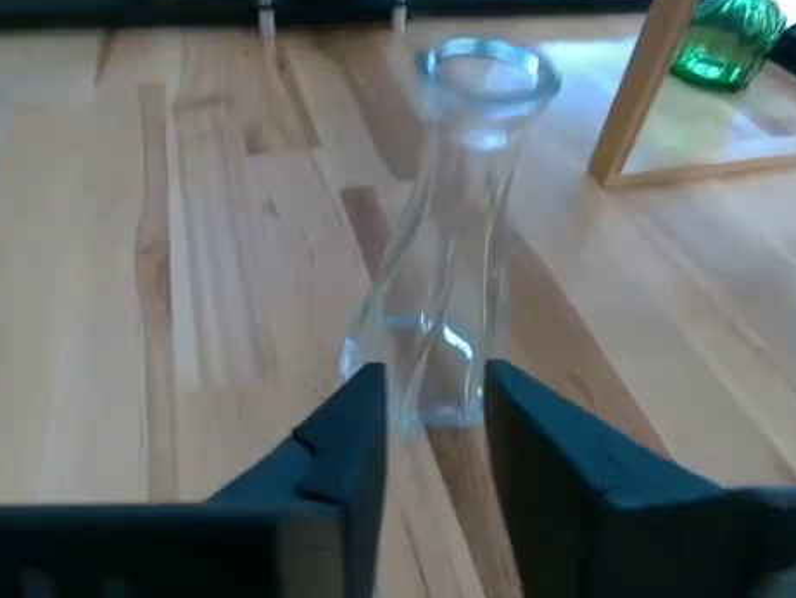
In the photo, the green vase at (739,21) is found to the right of the gripper.
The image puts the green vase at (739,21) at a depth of 409 mm.
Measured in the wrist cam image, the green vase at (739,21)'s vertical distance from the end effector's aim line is 97 mm up.
